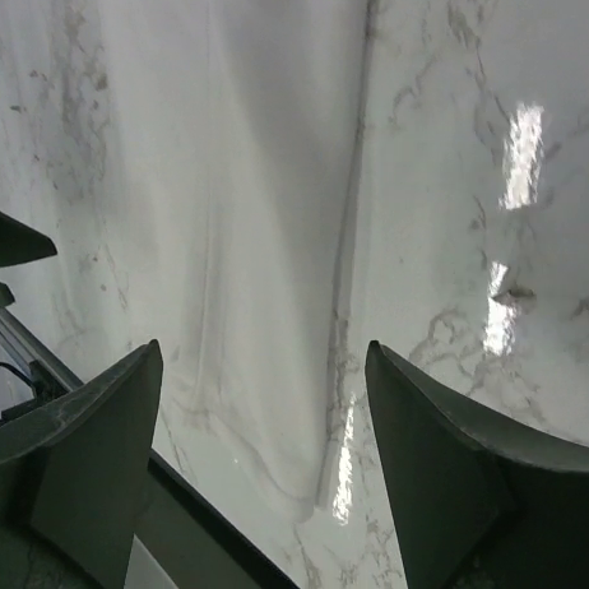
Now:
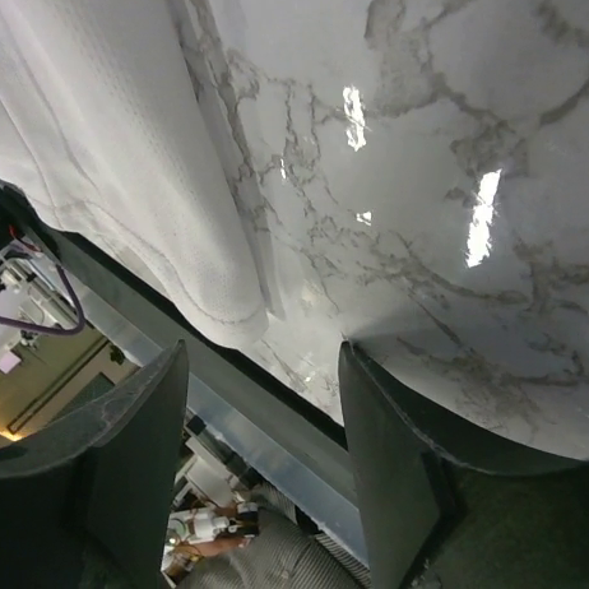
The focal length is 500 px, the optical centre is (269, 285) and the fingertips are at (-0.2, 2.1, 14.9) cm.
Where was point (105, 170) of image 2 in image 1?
[236, 390]
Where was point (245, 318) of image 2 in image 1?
[303, 497]
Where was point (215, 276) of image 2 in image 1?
[301, 461]
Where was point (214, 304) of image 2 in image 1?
[291, 480]
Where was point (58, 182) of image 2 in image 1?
[204, 396]
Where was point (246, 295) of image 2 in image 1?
[312, 482]
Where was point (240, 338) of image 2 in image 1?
[290, 513]
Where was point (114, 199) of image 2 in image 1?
[232, 411]
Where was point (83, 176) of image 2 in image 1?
[218, 393]
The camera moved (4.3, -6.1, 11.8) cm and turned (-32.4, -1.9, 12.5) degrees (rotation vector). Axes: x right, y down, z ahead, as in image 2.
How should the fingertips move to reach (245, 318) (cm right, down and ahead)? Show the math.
Match in image 1: (303, 497)
Lens distortion: small
Without the rotation = (303, 497) rotated by (32.4, 1.9, -12.5) degrees = (330, 191)
Parallax in y = 191 − 318 = -127 px
Pixels from centre = 191 − 285 = -94 px
Depth = (focal length × move down − pixels from centre × move ahead) / parallax = (500 × (-6.1) − (-94) × 11.8) / (-127) = (-3050 − (-1109.2)) / (-127) = -1940.8 / (-127) = 15.3 cm
Right of the camera = (x − centre x) × depth / focal length = (245 − 269) × 15.3 / 500 = -0.7 cm
Down from the camera = (y − centre y) × depth / focal length = (318 − 285) × 15.3 / 500 = 1.0 cm
From the fingertips = (right, down, depth) − fingertips = (-0.7, 1.0, 15.3) − (-0.2, 2.1, 14.9) = (-0.5, -1.1, 0.4) cm
Between the fingers? maybe
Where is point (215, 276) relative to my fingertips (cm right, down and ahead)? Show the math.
Match in image 1: (301, 461)
Lens distortion: small
Without the rotation = (301, 461) rotated by (32.4, 1.9, -12.5) degrees = (322, 159)
Parallax in y = 159 − 276 = -117 px
Pixels from centre = 159 − 285 = -126 px
Depth = (focal length × move down − pixels from centre × move ahead) / parallax = (500 × (-6.1) − (-126) × 11.8) / (-117) = (-3050 − (-1486.8)) / (-117) = -1563.2 / (-117) = 13.4 cm
Right of the camera = (x − centre x) × depth / focal length = (215 − 269) × 13.4 / 500 = -1.4 cm
Down from the camera = (y − centre y) × depth / focal length = (276 − 285) × 13.4 / 500 = -0.2 cm
From the fingertips = (right, down, depth) − fingertips = (-1.4, -0.2, 13.4) − (-0.2, 2.1, 14.9) = (-1.2, -2.3, -1.5) cm
Between the fingers? no
